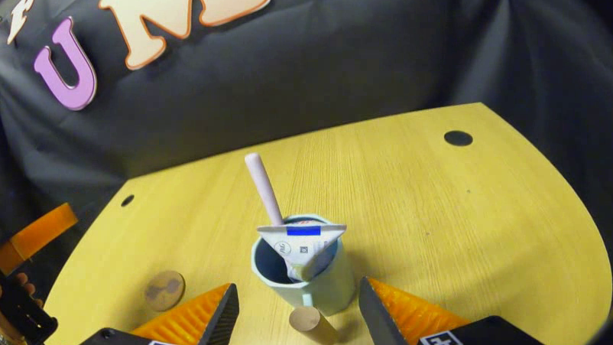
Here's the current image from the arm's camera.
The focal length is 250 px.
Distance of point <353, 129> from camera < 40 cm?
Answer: nope
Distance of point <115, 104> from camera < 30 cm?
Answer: nope
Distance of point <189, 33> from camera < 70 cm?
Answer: yep
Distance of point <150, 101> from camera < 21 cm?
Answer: nope
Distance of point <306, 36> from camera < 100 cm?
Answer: yep
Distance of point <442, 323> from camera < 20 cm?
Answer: yep
